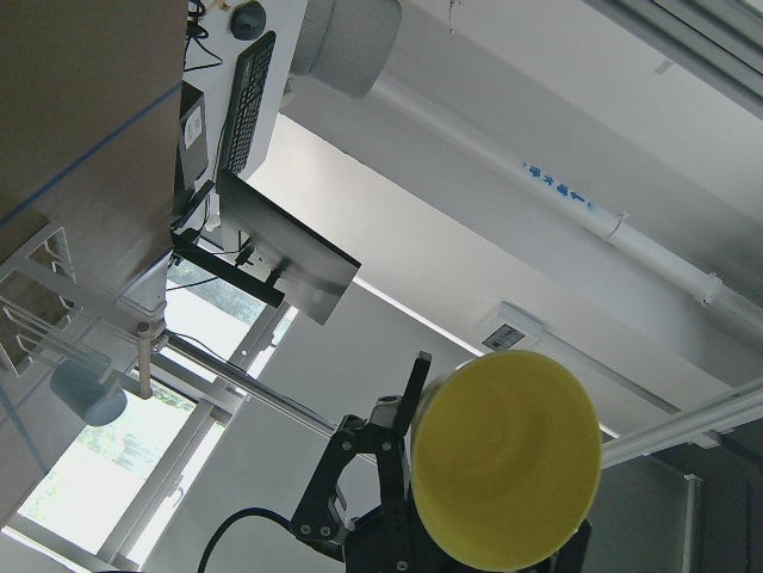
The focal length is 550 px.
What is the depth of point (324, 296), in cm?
126.9
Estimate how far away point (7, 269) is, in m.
0.616
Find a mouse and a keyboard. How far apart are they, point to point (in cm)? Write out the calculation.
Mouse: pixel (247, 18), depth: about 104.8 cm
Keyboard: pixel (253, 62), depth: about 120.1 cm
Difference across the image: about 3.2 cm
Depth difference = 120.1 - 104.8 = 15.3 cm
Straight-line distance = sqrt(difference across the image^2 + depth difference^2) = sqrt(3.2^2 + 15.3^2) = 15.6 cm
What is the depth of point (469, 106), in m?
2.721
